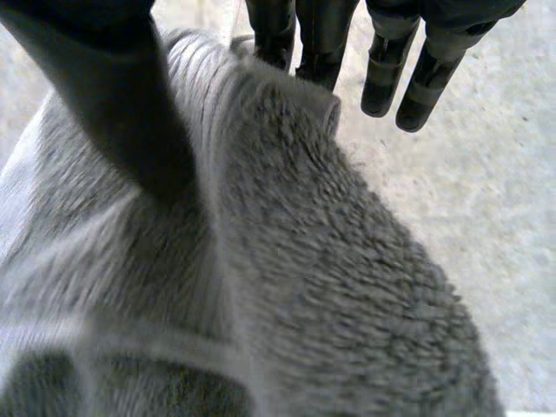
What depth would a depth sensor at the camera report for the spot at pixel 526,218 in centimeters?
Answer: 55.6
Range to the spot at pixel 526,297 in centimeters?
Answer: 53.9
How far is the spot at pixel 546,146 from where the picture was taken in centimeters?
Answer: 56.7
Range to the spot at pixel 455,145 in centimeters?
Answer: 59.2
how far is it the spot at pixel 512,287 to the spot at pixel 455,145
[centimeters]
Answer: 25.0
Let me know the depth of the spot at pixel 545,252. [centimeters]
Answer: 54.4
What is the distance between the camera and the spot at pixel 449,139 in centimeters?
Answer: 59.5
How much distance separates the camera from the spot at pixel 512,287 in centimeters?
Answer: 54.5
